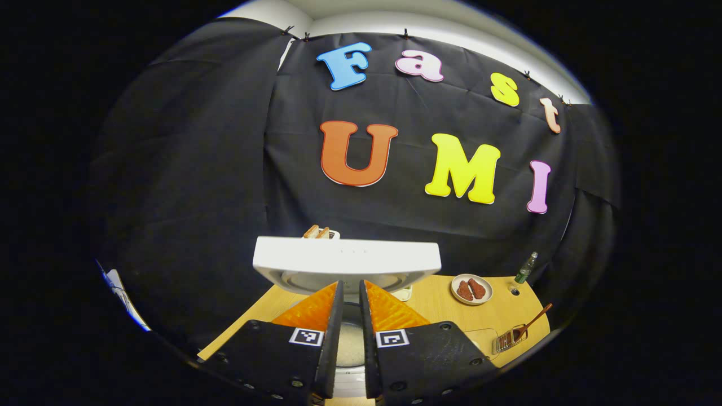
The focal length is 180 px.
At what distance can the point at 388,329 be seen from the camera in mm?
76

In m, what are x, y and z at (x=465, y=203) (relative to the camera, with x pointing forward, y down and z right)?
(0.668, -0.010, 0.449)

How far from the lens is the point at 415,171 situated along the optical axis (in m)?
0.673

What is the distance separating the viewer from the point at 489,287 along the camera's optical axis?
0.509 meters

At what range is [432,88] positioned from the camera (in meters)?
0.557

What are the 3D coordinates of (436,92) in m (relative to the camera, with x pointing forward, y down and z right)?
(0.562, -0.541, 0.325)

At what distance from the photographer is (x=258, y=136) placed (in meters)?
0.617

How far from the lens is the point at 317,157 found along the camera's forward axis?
698 millimetres

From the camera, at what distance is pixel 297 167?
27.93 inches

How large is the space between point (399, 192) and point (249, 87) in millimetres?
814

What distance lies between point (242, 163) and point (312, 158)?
29.4cm

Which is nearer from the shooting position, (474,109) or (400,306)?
(400,306)

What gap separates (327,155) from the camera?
0.694 metres

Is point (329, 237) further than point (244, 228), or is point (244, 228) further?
point (244, 228)

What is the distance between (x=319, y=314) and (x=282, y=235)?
2.641 ft

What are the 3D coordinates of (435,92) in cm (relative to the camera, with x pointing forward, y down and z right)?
(56.3, -54.0, 31.8)

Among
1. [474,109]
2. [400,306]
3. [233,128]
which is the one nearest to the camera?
[400,306]

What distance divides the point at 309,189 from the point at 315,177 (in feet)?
0.210

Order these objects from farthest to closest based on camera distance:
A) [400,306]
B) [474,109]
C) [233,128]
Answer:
[474,109] → [233,128] → [400,306]

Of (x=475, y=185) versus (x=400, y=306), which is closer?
(x=400, y=306)

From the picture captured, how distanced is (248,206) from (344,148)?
491mm

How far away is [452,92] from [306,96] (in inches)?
25.16

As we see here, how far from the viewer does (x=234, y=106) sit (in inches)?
18.11
